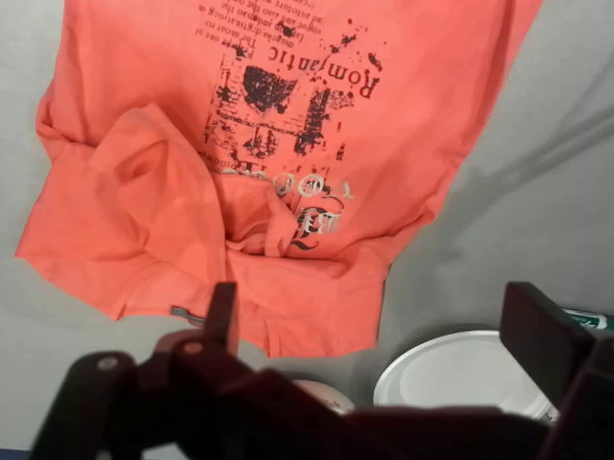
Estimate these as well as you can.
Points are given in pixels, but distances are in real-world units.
Going straight from the spot at pixel (30, 331) to the spot at pixel (258, 75) covers 43.2 cm.
The picture puts the spot at pixel (147, 173) at a depth of 47.4 cm.
The spot at pixel (208, 376) is at a depth of 10.3 cm.
